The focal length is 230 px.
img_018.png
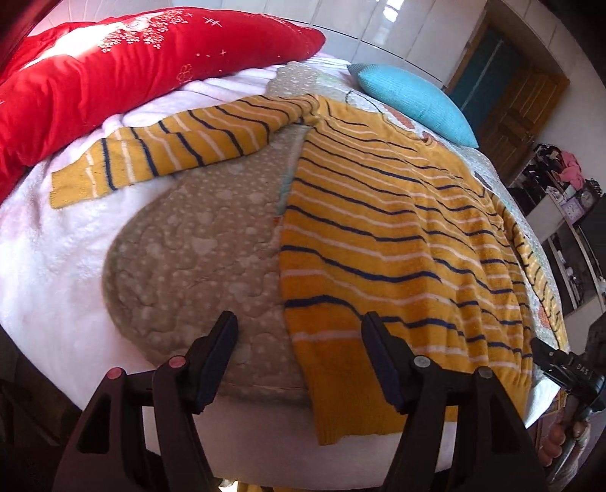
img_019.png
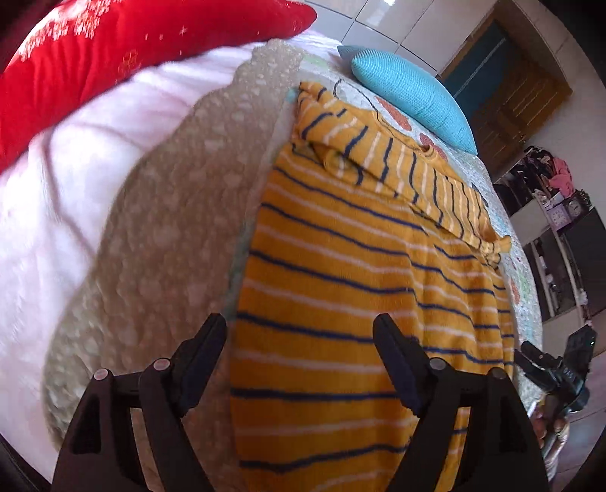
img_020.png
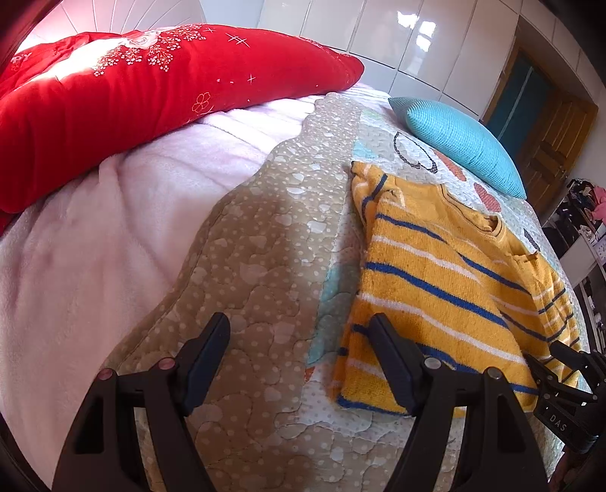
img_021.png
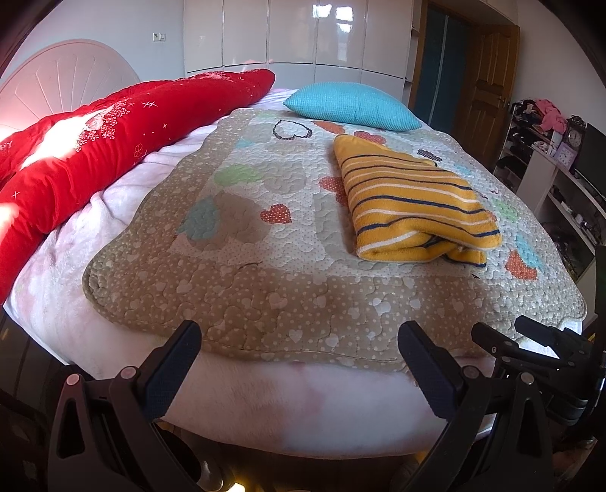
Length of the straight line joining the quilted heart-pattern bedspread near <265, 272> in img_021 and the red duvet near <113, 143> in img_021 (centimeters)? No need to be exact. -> 45
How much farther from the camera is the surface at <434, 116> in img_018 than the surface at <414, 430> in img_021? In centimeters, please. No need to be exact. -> 38
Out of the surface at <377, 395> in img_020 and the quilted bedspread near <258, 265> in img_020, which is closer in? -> surface at <377, 395> in img_020
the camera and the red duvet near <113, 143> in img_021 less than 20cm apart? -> no
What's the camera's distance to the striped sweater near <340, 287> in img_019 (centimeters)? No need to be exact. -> 16
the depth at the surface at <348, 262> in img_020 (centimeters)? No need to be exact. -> 18
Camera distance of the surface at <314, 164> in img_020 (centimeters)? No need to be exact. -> 25
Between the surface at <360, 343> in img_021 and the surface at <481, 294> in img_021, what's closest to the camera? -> surface at <360, 343> in img_021
